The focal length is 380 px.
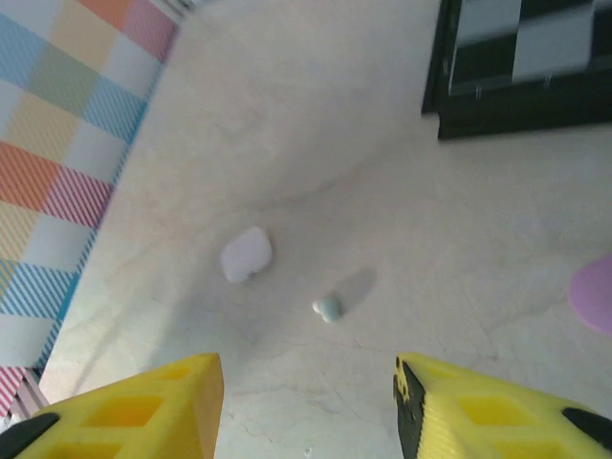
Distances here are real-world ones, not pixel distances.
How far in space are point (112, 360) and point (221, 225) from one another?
244mm

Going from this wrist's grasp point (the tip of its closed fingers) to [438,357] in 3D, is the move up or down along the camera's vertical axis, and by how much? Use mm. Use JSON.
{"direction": "down", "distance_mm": 52}

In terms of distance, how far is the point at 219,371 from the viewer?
92 mm

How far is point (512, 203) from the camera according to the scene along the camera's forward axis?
0.847ft

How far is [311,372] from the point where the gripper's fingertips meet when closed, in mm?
235

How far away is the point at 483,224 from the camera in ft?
0.871

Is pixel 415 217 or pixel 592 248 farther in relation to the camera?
pixel 415 217

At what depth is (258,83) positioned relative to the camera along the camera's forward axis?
1.593 ft

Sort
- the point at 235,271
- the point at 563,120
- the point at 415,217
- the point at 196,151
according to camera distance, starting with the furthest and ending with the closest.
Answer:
the point at 196,151 → the point at 235,271 → the point at 415,217 → the point at 563,120

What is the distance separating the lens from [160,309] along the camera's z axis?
465 mm

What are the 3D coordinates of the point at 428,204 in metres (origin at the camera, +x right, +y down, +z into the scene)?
(0.100, -0.021, 0.295)

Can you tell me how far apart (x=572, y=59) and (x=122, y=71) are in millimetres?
703

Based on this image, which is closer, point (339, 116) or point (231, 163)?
point (339, 116)

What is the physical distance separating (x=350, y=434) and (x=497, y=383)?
0.783 feet

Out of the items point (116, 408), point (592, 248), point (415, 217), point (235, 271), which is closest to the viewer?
point (116, 408)

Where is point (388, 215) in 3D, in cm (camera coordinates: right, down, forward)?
(7.3, -1.3, 31.4)

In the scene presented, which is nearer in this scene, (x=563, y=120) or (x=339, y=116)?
(x=563, y=120)

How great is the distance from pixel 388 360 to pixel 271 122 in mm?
297

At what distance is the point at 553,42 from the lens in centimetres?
23.3

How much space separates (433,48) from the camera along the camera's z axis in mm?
286

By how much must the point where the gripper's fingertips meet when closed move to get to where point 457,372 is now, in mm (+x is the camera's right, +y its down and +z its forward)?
(31, -6, -15)

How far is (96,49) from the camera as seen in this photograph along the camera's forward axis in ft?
2.130

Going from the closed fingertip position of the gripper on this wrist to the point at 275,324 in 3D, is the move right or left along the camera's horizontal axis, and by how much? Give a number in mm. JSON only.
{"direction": "left", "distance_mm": 25}

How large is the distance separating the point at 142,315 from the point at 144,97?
0.452 metres

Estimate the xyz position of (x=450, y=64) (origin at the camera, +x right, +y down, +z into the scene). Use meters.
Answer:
(0.109, -0.122, 0.273)

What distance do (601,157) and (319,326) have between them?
23.2 cm

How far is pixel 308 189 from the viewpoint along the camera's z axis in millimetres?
376
